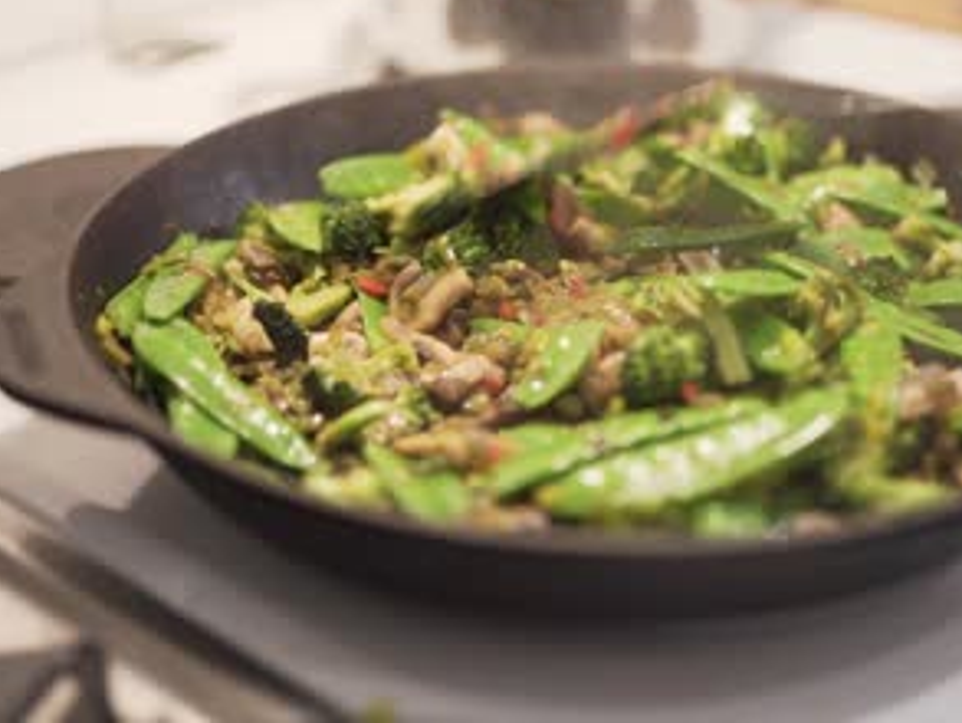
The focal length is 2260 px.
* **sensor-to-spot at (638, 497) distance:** 22.5 in.
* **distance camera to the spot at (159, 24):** 38.5 in.
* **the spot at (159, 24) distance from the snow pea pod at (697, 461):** 18.8 in.
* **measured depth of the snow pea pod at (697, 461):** 22.9 in.
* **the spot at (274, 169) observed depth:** 29.5 in.
